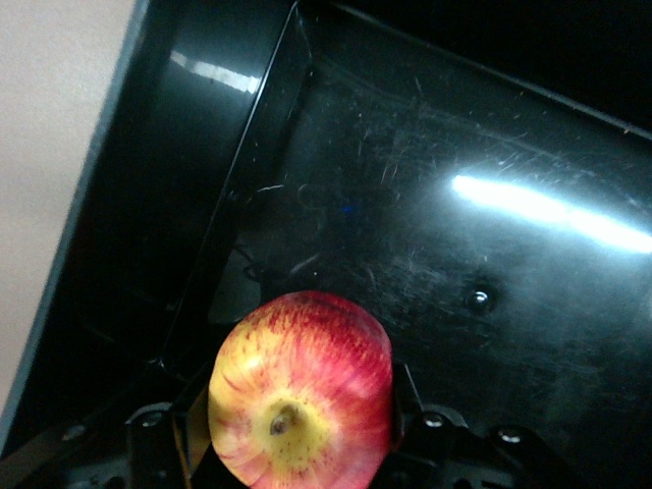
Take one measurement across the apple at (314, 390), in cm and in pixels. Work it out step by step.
Real size ≈ 6.1 cm
Edge pixels: (209, 390), (391, 390)
Apparent size = 391 − 209 = 182 px
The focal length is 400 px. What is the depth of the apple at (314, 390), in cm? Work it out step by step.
Depth = focal length × real size ÷ apparent size = 400 × 6.1 ÷ 182 = 13.4 cm
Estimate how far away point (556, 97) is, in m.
0.19
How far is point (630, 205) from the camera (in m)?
0.20
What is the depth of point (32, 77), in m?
0.21
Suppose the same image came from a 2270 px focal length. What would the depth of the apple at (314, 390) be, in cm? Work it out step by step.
Depth = focal length × real size ÷ apparent size = 2270 × 6.1 ÷ 182 = 76.1 cm
